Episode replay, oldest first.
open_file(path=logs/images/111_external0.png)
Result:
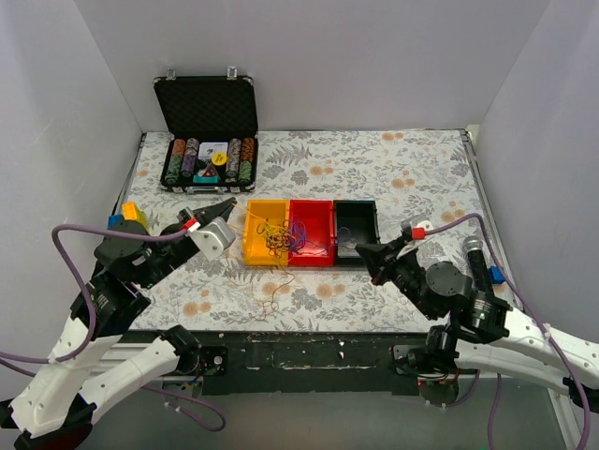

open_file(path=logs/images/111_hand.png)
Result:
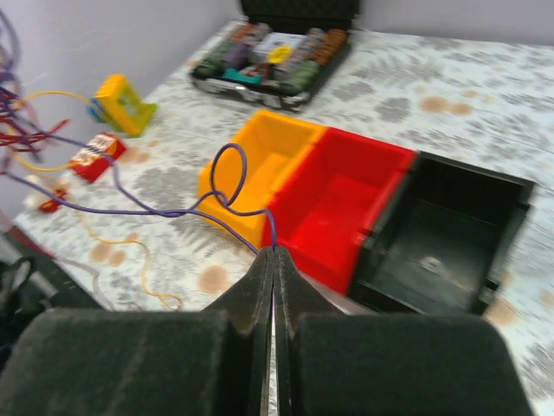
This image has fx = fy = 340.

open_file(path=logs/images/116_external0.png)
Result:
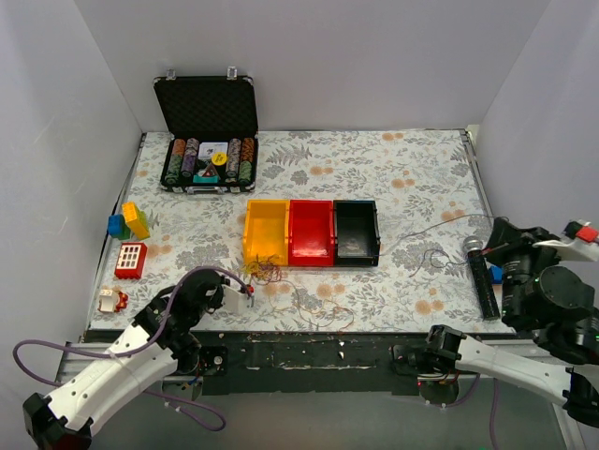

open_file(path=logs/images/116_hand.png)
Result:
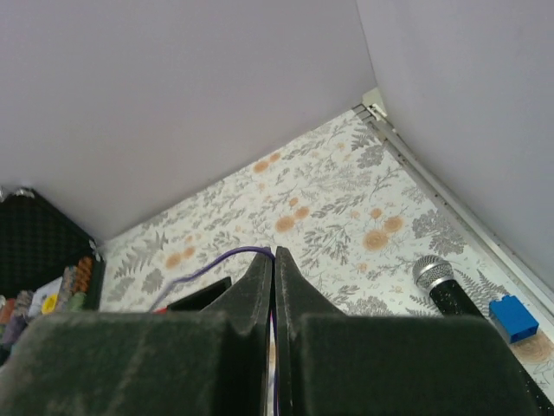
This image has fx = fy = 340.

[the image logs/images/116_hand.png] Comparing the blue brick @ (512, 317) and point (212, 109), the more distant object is point (212, 109).
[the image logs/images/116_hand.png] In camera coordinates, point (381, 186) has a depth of 620mm.
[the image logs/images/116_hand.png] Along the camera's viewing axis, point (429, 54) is 433mm out.
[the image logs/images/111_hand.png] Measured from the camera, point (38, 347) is 33mm away.
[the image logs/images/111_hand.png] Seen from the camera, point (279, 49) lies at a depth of 685mm.
